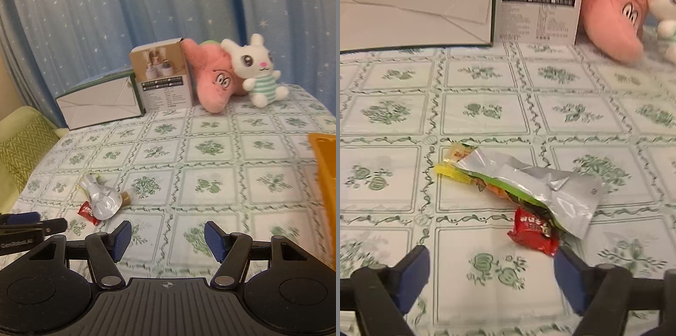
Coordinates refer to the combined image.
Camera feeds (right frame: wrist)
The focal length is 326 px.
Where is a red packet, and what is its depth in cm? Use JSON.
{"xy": [533, 230], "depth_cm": 21.7}
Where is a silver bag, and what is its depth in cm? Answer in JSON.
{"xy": [547, 187], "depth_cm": 23.9}
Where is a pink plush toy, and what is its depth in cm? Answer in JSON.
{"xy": [616, 7], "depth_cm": 44.2}
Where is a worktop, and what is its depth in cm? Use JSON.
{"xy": [486, 115], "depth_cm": 33.1}
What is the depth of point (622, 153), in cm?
30.4
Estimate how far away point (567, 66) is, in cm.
43.0
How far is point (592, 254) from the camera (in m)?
0.225
